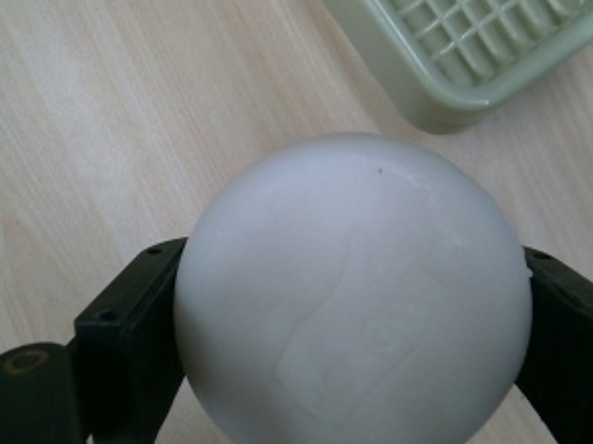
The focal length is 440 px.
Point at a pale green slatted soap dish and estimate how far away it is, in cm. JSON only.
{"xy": [455, 47], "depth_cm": 16.1}
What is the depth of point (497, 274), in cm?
7.1
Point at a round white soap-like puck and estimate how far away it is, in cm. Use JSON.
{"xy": [354, 294], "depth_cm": 6.8}
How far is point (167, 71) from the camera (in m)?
0.174
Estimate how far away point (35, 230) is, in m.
0.181
